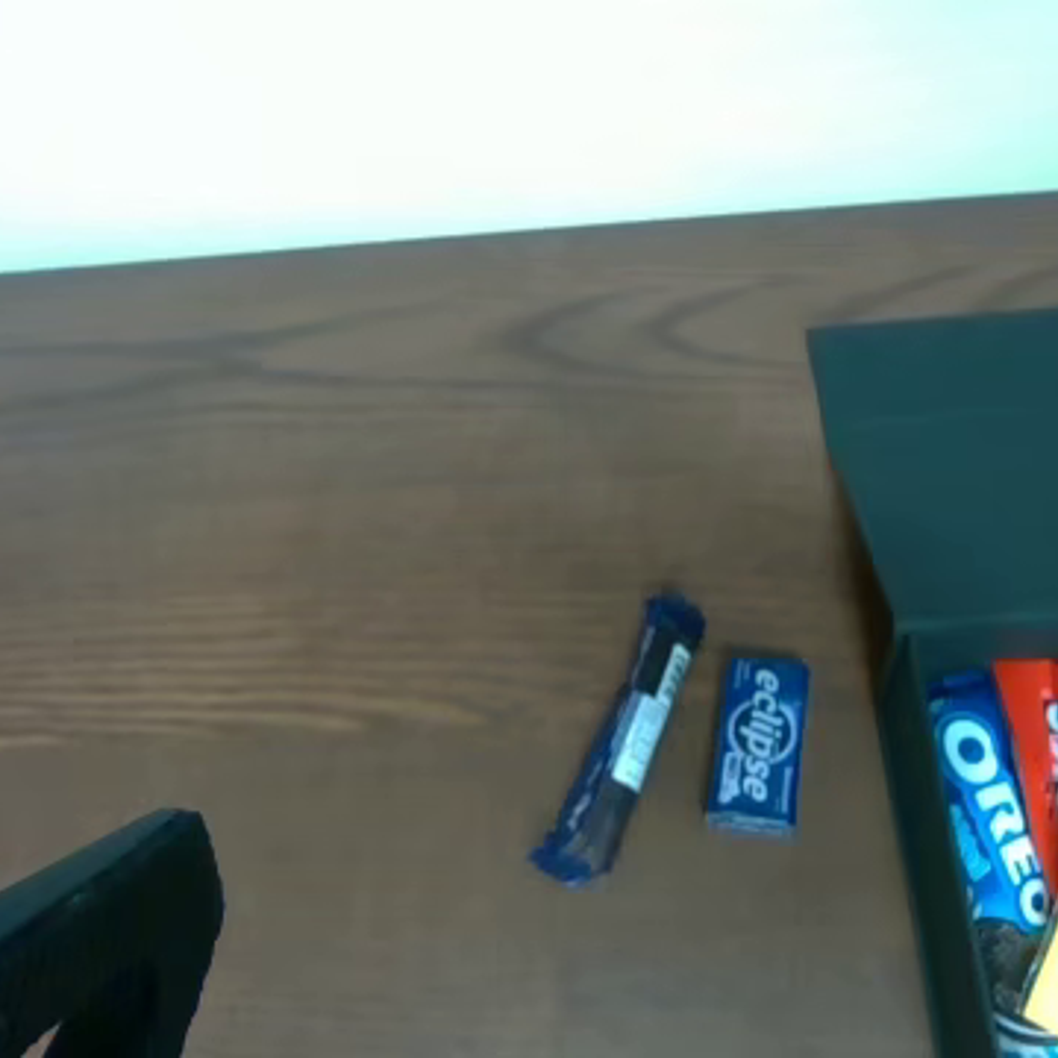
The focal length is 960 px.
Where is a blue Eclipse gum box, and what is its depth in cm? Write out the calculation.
Pixel: (765, 689)
Edge pixels: (749, 830), (766, 660)
Span in the image = √((766 - 749)² + (830 - 660)²) = 171 px
True span ≈ 7.9 cm
Distance from the camera = focal length · true span / span in the image = 960 · 7.9 / 171 = 44.4 cm
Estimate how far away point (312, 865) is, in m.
0.441
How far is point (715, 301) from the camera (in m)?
0.607
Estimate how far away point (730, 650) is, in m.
0.482
